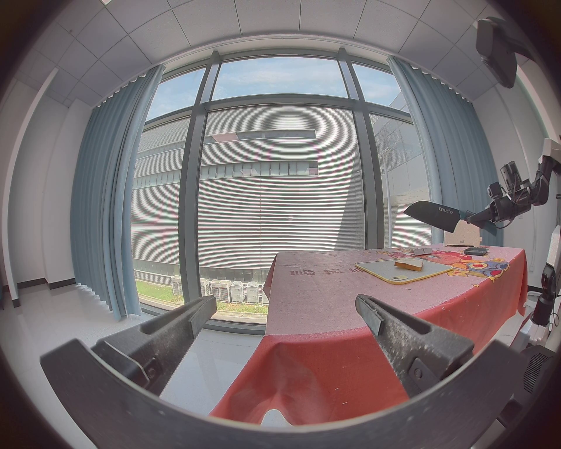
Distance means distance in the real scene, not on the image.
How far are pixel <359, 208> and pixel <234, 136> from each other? Pixel <234, 136> lies at a distance from pixel <359, 208> of about 120.0 cm.
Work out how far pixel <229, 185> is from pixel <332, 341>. Straight-line distance, pixel <229, 185> to pixel <332, 341>: 120.8 cm.
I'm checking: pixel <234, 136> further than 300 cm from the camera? Nope.
